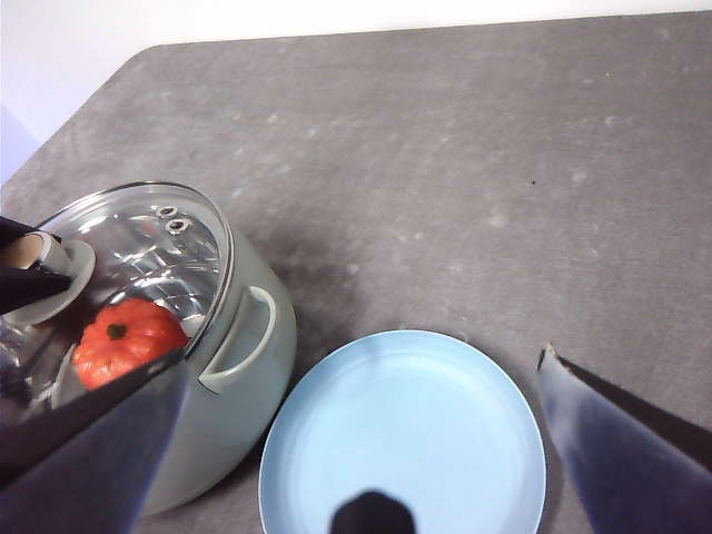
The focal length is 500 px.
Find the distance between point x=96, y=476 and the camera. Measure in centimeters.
9.0 cm.
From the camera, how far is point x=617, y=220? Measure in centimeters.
43.4 cm.
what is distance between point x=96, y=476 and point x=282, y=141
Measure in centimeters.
59.4 cm.
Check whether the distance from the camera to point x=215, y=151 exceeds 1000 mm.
No.
